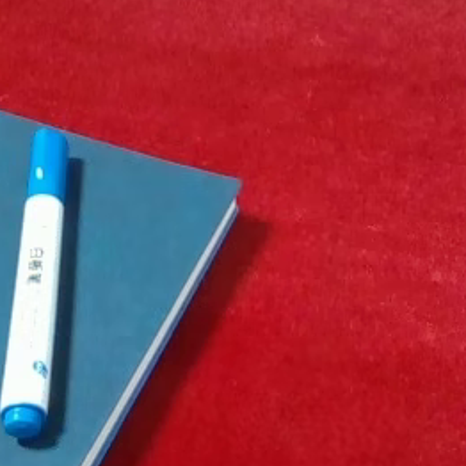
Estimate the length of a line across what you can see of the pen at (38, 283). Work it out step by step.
Physical size: about 1.6 cm
Opposite edges: (15, 281), (57, 286)
Apparent size = sqrt((57 - 15)^2 + (286 - 281)^2) = 42 px
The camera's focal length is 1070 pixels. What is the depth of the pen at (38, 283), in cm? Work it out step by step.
Depth = focal length * physical size / apparent size = 1070 * 1.6 / 42 = 40.8 cm
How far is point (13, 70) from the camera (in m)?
0.539
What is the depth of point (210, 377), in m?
0.420
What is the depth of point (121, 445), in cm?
40.2
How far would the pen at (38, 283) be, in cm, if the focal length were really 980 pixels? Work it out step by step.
Depth = focal length * physical size / apparent size = 980 * 1.6 / 42 = 37.3 cm
